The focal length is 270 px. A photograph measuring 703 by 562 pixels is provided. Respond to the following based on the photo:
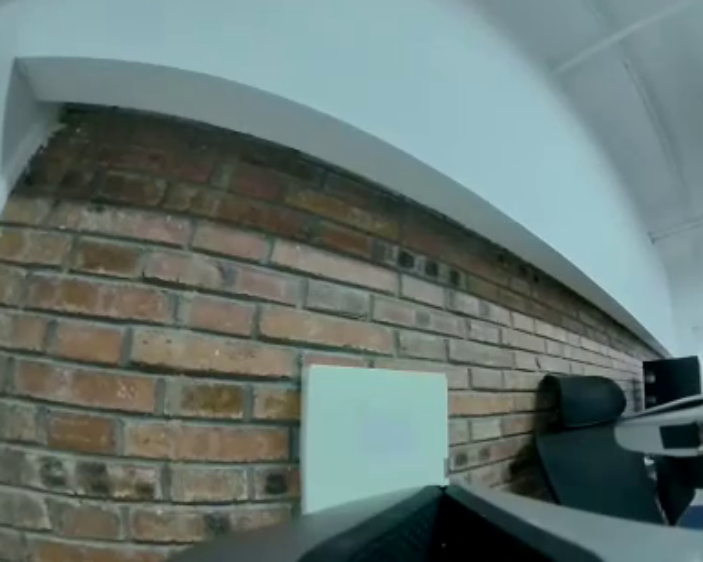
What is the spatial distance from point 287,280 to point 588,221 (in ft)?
3.48

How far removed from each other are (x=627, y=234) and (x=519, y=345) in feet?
4.69

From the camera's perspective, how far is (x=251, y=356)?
0.39 metres

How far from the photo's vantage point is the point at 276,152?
0.52 m

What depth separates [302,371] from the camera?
413 millimetres

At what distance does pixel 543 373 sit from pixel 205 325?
0.83 m

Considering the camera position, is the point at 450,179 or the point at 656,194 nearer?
the point at 450,179

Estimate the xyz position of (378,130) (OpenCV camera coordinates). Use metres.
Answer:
(0.033, -0.238, 0.431)

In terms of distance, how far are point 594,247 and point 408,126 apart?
0.83 metres

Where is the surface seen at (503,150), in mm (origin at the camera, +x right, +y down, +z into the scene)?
(346, -341, 604)

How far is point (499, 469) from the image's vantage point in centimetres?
47.1

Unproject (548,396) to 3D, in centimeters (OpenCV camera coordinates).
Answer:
(57.3, 32.9, 62.1)

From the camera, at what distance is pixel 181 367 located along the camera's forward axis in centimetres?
35.5

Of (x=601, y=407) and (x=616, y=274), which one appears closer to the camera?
(x=601, y=407)

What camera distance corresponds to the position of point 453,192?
50.4 centimetres

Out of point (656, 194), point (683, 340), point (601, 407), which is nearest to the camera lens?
point (601, 407)

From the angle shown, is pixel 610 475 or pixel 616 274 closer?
pixel 610 475

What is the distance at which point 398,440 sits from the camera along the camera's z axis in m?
0.36

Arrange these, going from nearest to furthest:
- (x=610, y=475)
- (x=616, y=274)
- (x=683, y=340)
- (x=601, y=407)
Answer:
1. (x=610, y=475)
2. (x=601, y=407)
3. (x=616, y=274)
4. (x=683, y=340)

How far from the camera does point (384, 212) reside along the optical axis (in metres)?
0.58

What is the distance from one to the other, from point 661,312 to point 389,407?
281.9 centimetres

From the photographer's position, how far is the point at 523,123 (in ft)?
2.43

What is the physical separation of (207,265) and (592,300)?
3.970ft
